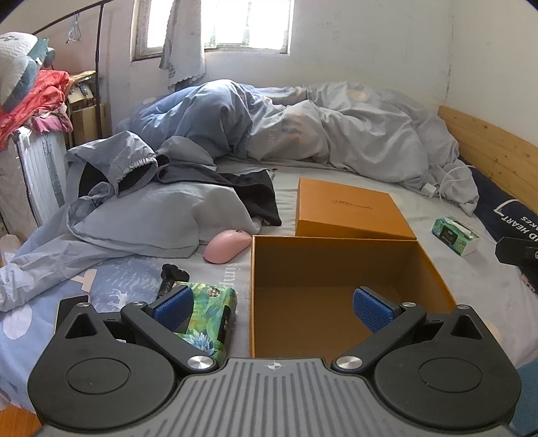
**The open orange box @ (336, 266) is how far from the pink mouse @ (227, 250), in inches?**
7.9 inches or so.

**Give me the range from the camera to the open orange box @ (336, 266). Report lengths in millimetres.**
About 388 millimetres.

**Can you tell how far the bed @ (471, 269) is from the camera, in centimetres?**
Roughly 48.8 centimetres.

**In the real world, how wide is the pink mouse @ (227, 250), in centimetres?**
About 5.4 centimetres, judging by the image.

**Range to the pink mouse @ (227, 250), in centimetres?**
Looks like 46.3 centimetres.

